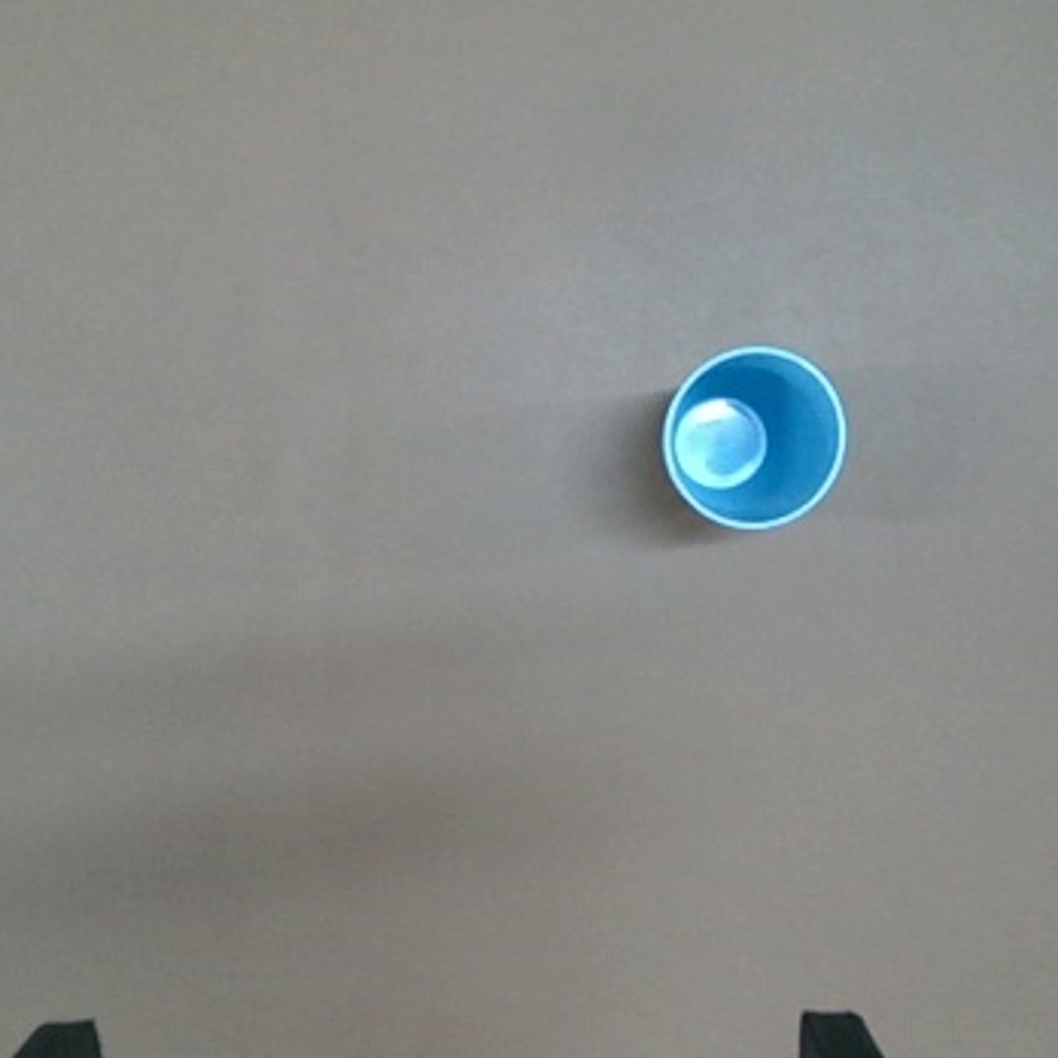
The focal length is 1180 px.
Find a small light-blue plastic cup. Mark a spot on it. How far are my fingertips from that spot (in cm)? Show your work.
Where the fingertips would meet: pixel (453, 1035), depth ≈ 16.4 cm
Small light-blue plastic cup: pixel (755, 427), depth ≈ 60.4 cm
Forward = object depth - fingertip depth = 60.4 - 16.4 = 44.0 cm
Right of the fingertips ≈ 12.6 cm
Down from the fingertips ≈ -15.2 cm
Straight-line distance = √(forward² + right² + down²) = √(44.0² + 12.6² + (-15.2)²) = 48.2 cm
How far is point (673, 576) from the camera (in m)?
0.625
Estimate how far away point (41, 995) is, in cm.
65.8
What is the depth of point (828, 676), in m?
0.629
